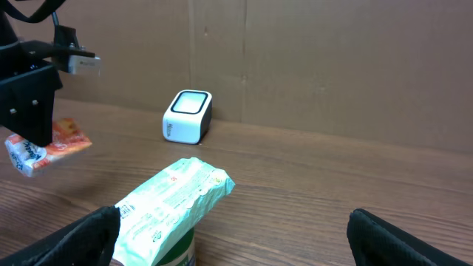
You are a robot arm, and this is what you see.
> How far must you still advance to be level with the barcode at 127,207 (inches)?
About 3.2 in
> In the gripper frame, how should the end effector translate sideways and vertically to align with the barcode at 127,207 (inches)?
3.5 in to the left and 2.7 in down
